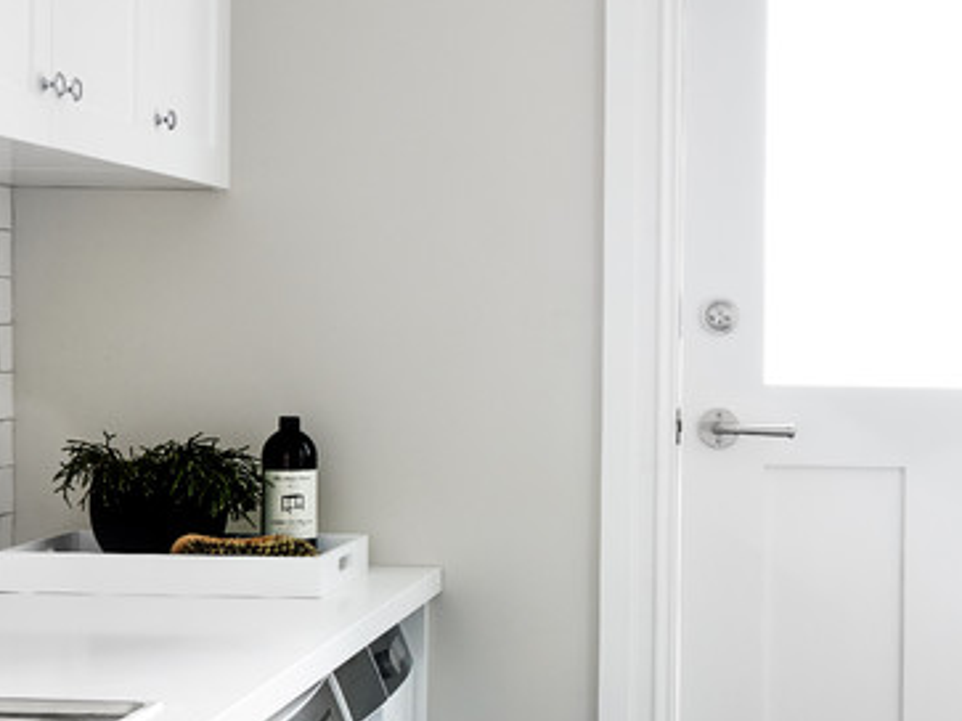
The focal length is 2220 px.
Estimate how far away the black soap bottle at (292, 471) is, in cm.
335.5
